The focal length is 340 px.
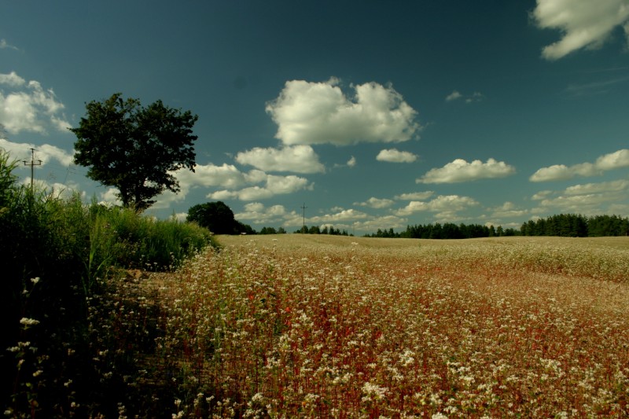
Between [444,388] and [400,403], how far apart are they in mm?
991

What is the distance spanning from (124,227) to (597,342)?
46.5 ft

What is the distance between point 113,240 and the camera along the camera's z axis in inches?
371

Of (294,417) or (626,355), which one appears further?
(626,355)

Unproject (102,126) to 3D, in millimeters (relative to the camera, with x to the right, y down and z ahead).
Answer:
(-20192, -7942, 32562)

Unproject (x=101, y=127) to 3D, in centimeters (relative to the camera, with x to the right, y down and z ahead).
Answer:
(-2034, -782, 3269)

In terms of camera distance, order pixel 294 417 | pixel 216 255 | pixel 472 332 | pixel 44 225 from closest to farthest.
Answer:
pixel 294 417 < pixel 44 225 < pixel 472 332 < pixel 216 255

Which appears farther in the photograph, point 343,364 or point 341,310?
point 341,310

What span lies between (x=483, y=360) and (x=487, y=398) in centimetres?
183

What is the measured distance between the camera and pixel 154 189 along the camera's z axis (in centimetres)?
3581

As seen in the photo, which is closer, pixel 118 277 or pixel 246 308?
pixel 246 308

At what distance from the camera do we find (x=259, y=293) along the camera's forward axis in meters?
6.64

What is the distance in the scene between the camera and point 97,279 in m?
6.85

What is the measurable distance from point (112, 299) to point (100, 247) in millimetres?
1740

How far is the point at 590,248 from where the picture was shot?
24547 millimetres

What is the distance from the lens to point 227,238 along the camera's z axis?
35.4m

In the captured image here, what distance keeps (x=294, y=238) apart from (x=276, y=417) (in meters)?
38.7

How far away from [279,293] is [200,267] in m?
3.00

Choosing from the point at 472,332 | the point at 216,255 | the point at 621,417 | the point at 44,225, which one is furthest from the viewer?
the point at 216,255

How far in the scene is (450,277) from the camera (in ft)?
45.7

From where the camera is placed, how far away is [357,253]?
19.0 metres

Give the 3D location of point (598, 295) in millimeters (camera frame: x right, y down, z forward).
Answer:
(9774, 2947, 11750)

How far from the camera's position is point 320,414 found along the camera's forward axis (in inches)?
161
